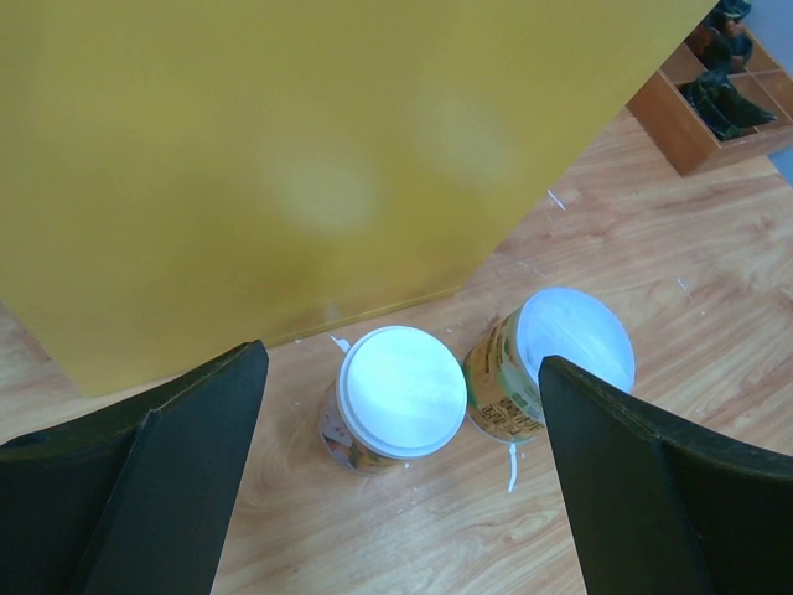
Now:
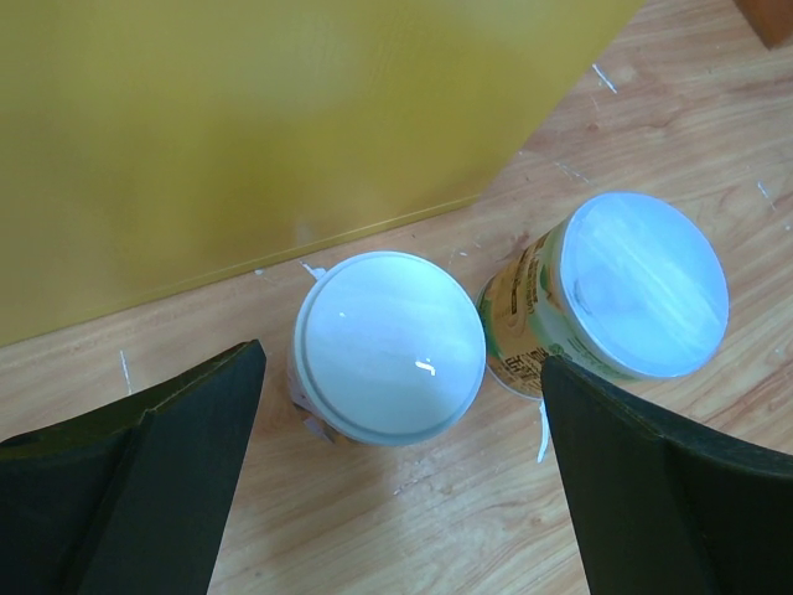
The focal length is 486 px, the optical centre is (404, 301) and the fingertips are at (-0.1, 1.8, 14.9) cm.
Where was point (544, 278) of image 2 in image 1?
[507, 346]
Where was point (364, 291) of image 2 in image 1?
[386, 352]
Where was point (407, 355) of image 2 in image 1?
[413, 396]
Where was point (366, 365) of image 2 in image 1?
[386, 402]
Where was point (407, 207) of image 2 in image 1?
[406, 295]
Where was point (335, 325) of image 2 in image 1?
[366, 374]
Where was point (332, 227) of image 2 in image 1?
[351, 309]
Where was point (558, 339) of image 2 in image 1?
[517, 389]
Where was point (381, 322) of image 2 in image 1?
[396, 374]
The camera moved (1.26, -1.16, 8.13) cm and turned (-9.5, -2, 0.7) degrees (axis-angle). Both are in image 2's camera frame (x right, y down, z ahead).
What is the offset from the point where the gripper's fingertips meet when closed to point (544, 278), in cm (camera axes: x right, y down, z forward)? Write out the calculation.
Same point in image 1: (507, 346)
Lens distortion: small
Without the rotation = (507, 346) rotated by (9.5, 2, -0.7) degrees = (525, 264)
Shift in x = 525 - 544 = -19 px
Pixels from centre = 525 - 404 = 121 px
Depth = (focal length * move right - pixels from centre * move ahead) / shift = (486 * 1.26 - 121 * 8.13) / (-19) = (612.36 - 983.73) / (-19) = -371.37 / (-19) = 19.5 cm
Right of the camera = (x - centre x) * depth / focal length = (544 - 404) * 19.5 / 486 = 5.6 cm
Down from the camera = (y - centre y) * depth / focal length = (278 - 301) * 19.5 / 486 = -0.9 cm
From the fingertips = (right, down, depth) - fingertips = (5.6, -0.9, 19.5) - (-0.1, 1.8, 14.9) = (5.7, -2.7, 4.6) cm
Between the fingers? no
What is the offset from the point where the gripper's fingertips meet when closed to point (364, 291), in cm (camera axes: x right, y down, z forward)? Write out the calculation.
Same point in image 1: (386, 352)
Lens distortion: small
Without the rotation = (386, 352) rotated by (9.5, 2, -0.7) degrees = (403, 271)
Shift in x = 403 - 364 = 39 px
Pixels from centre = 403 - 404 = -1 px
Depth = (focal length * move right - pixels from centre * move ahead) / shift = (486 * 1.26 - (-1) * 8.13) / 39 = (612.36 - (-8.13)) / 39 = 620.49 / 39 = 15.9 cm
Right of the camera = (x - centre x) * depth / focal length = (364 - 404) * 15.9 / 486 = -1.3 cm
Down from the camera = (y - centre y) * depth / focal length = (291 - 301) * 15.9 / 486 = -0.3 cm
From the fingertips = (right, down, depth) - fingertips = (-1.3, -0.3, 15.9) - (-0.1, 1.8, 14.9) = (-1.2, -2.1, 1.0) cm
Between the fingers? no
